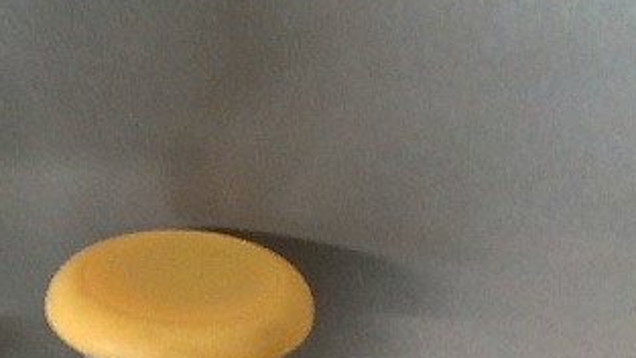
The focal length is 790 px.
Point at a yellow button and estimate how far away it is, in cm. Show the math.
Position in the image: (169, 304)
Endpoints: (45, 307), (311, 307)
Size in the image = 311 - 45 = 266 px
True size ≈ 3.8 cm
Depth = focal length · true size / size in the image = 790 · 3.8 / 266 = 11.3 cm
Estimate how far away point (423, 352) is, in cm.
14.0
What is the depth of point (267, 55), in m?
0.121
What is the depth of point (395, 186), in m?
0.127
